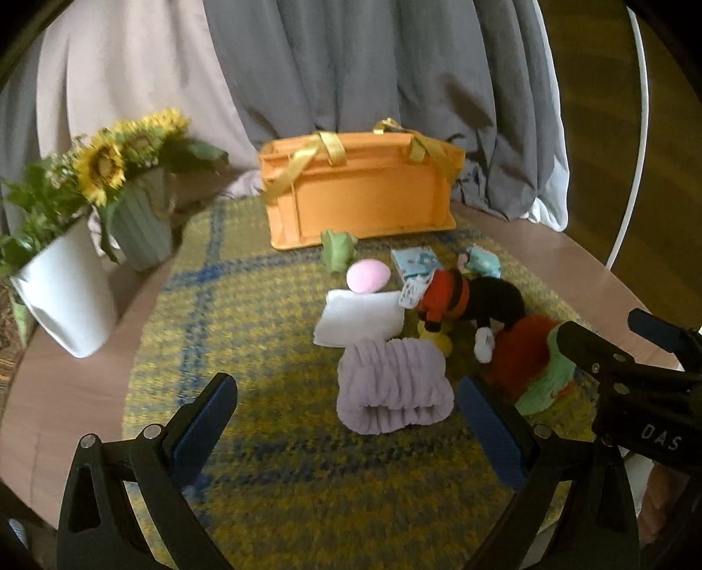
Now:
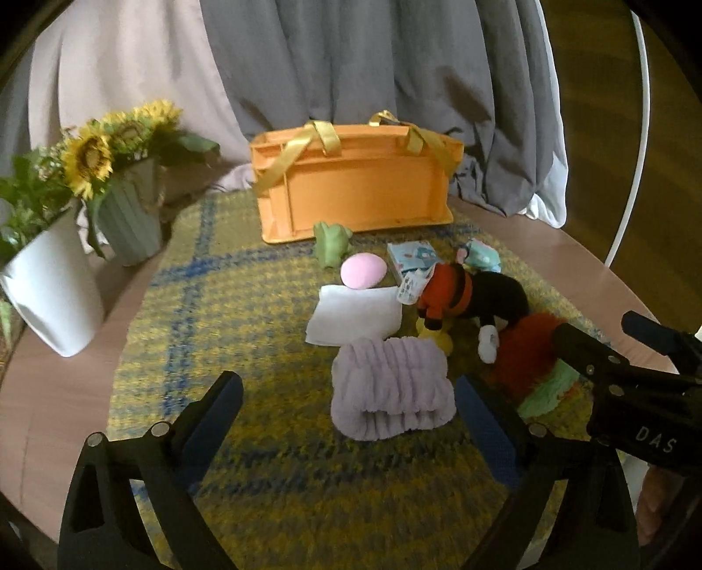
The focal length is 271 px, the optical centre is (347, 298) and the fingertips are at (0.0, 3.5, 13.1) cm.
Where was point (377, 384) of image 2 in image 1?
[379, 382]
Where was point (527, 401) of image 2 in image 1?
[521, 400]
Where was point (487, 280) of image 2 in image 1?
[486, 285]
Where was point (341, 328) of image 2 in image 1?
[346, 330]
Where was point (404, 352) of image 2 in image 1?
[404, 353]
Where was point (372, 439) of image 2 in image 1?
[374, 433]
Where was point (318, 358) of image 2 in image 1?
[325, 358]
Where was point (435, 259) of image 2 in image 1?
[436, 265]
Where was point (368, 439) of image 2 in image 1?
[371, 433]
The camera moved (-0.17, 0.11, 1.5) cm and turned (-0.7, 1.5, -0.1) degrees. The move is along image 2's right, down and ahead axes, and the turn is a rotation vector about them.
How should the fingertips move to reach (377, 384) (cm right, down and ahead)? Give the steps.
In image 1: (379, 382)
Lens distortion: small
Without the rotation = (379, 382) rotated by (0.7, -1.5, 0.1) degrees = (372, 378)
Parallax in y = 378 − 384 = -6 px, too small to triangulate
Depth ≈ 14.8 cm
Right of the camera ≈ 1.7 cm
Down from the camera ≈ 4.9 cm
Offset = (right, down, depth) − fingertips = (1.7, 4.9, 14.8) − (0.0, 3.5, 13.1) = (1.7, 1.4, 1.7) cm
Is that point where the fingertips would close? no
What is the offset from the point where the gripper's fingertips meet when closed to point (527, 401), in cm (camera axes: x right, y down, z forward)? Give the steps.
In image 1: (521, 400)
Lens distortion: too large to triangulate
Depth ≈ 14.9 cm
Right of the camera ≈ 12.6 cm
Down from the camera ≈ 7.3 cm
Offset = (right, down, depth) − fingertips = (12.6, 7.3, 14.9) − (0.0, 3.5, 13.1) = (12.6, 3.8, 1.8) cm
Is that point where the fingertips would close? no
